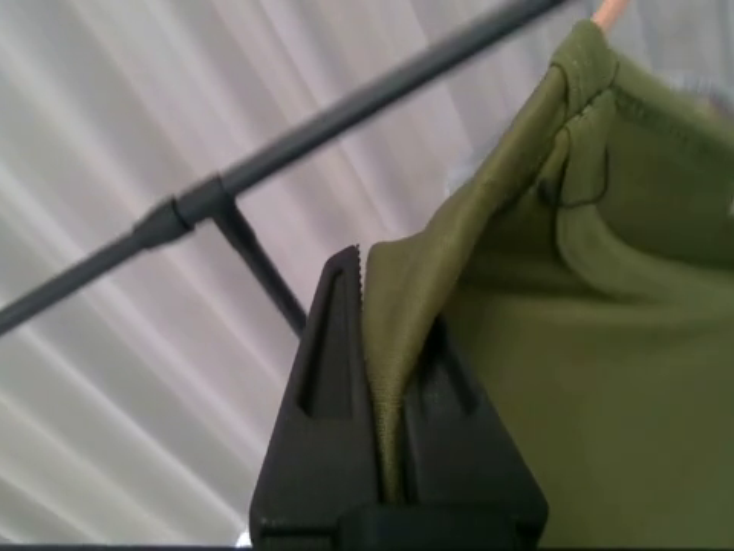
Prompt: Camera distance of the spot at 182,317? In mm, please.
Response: 1104

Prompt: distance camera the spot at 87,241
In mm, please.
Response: 974

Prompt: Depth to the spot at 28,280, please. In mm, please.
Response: 966

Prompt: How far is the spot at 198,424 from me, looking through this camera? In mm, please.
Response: 1235

